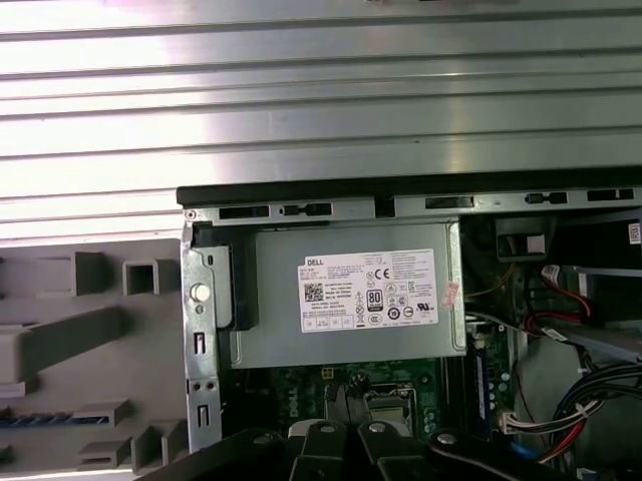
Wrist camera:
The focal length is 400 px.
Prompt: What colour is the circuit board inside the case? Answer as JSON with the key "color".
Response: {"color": "green"}

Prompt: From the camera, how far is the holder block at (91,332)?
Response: 32.3 cm

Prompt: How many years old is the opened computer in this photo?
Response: The photo doesn't show the computer's age, so I can't tell.

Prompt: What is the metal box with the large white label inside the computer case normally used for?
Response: Supplying power to the computer

